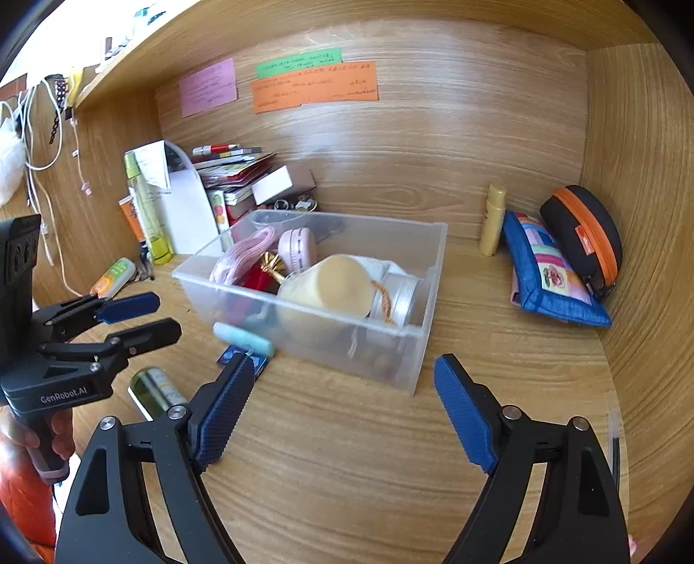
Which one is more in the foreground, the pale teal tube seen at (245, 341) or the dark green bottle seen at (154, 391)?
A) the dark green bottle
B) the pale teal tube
A

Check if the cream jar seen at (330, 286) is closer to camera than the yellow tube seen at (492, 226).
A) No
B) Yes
B

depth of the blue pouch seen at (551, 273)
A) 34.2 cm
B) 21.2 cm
B

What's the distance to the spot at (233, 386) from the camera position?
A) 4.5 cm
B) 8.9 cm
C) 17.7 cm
B

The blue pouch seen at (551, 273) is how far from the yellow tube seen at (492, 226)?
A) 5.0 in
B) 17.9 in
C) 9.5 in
A

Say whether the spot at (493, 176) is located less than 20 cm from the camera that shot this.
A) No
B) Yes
A

